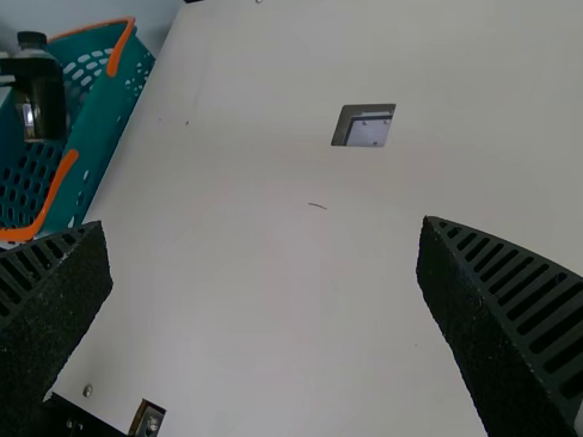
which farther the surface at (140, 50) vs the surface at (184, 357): the surface at (140, 50)
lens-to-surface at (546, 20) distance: 17 inches
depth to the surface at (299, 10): 25 inches
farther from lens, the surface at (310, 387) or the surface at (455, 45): the surface at (455, 45)
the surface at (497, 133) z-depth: 16 inches
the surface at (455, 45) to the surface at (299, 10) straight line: 9 inches
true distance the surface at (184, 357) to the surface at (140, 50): 20 inches
